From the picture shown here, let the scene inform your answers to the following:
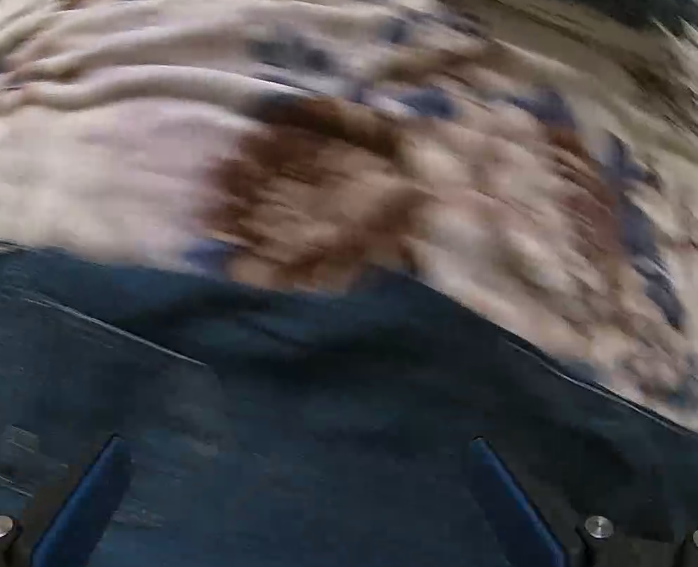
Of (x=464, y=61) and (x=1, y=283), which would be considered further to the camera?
(x=464, y=61)

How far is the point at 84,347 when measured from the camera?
21.6cm

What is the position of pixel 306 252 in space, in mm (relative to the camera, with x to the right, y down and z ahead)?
(-25, -18, 260)

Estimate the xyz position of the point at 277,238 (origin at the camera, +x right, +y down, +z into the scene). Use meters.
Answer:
(-0.043, -0.028, 0.262)

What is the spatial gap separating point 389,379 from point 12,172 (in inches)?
12.48

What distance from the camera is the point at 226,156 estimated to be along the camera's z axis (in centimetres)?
27.4

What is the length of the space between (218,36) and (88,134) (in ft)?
0.41

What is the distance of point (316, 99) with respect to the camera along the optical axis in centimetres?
28.3

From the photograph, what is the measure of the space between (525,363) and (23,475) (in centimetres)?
31.2

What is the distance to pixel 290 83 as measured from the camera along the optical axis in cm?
28.7

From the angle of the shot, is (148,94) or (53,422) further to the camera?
(148,94)

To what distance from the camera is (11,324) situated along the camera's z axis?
210mm

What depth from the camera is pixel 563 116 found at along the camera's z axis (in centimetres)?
30.2

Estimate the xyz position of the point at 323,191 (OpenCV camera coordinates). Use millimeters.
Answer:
(-16, -58, 271)

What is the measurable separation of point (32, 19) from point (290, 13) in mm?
276

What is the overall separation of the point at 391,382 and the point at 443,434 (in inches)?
1.69

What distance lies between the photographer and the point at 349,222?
0.27m

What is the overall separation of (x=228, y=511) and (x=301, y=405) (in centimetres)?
7.1

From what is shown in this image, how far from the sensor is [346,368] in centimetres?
23.6

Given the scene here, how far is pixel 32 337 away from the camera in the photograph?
211 millimetres
